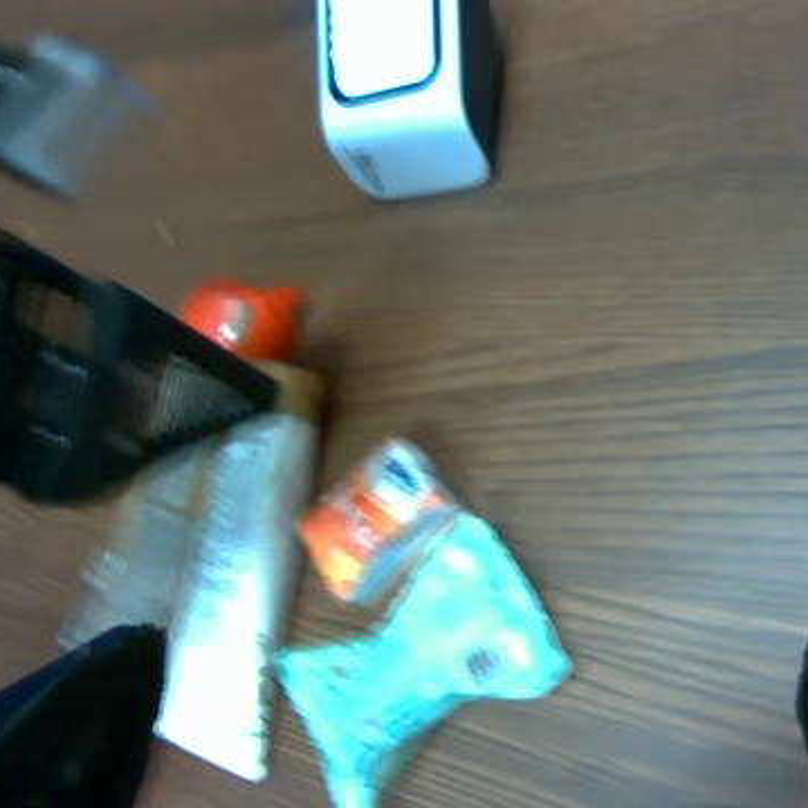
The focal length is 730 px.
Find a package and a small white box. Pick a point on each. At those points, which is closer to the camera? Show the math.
Package: at (461, 647), depth ≈ 31.9 cm
Small white box: at (411, 63), depth ≈ 38.6 cm
Comparison: 31.9 < 38.6
Closer to the camera: package
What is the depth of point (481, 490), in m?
0.373
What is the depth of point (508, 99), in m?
0.441
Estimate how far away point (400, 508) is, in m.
0.352
